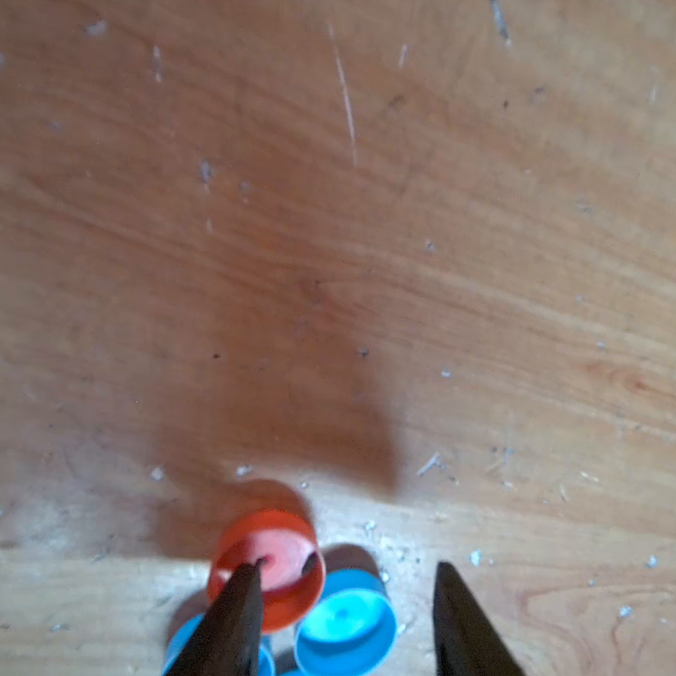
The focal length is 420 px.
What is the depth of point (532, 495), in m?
0.118
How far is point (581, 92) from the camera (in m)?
0.095
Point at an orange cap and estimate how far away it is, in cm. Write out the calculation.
Location: (270, 538)
Opposite edges: (221, 536), (318, 598)
Size in the image = √((318 - 221)² + (598 - 536)²) = 115 px
True size ≈ 2.7 cm
Distance from the camera = focal length · true size / size in the image = 420 · 2.7 / 115 = 9.9 cm
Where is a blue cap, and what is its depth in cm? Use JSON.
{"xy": [350, 627], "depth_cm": 11.0}
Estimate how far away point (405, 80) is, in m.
0.085
